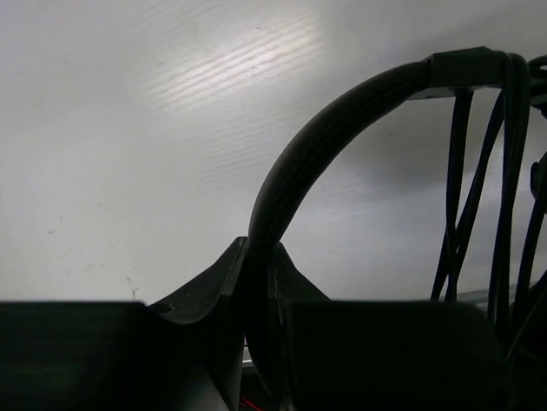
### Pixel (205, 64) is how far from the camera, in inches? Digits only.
9.8

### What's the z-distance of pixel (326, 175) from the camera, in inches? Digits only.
10.7

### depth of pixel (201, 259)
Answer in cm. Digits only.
33.0

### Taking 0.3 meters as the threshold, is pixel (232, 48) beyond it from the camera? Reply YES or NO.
NO

